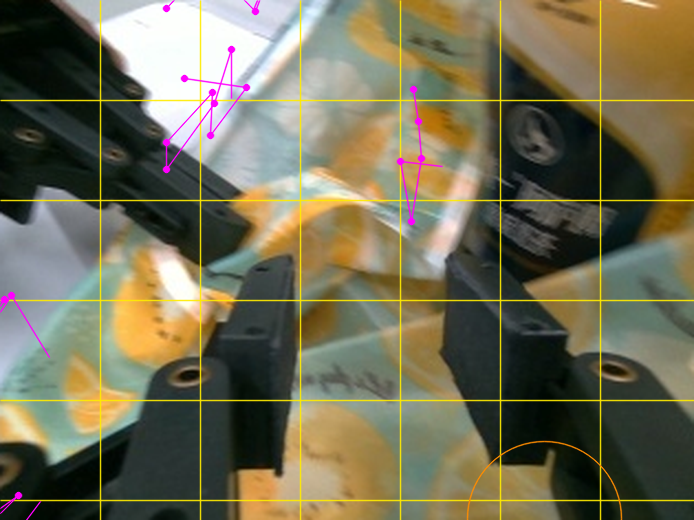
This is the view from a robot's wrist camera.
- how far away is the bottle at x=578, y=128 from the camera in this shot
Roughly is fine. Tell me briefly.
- Depth: 93 millimetres.
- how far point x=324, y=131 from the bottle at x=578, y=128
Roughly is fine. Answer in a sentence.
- The distance is about 98 millimetres.
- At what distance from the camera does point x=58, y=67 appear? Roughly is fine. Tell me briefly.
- About 155 millimetres.
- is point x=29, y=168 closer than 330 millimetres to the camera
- yes
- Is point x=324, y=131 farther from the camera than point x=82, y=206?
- no
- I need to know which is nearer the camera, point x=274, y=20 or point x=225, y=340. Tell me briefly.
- Looks like point x=225, y=340.
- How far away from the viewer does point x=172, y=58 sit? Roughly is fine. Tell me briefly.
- 371 millimetres from the camera.
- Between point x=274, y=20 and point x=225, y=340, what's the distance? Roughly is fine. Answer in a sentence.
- I'd say 376 millimetres.
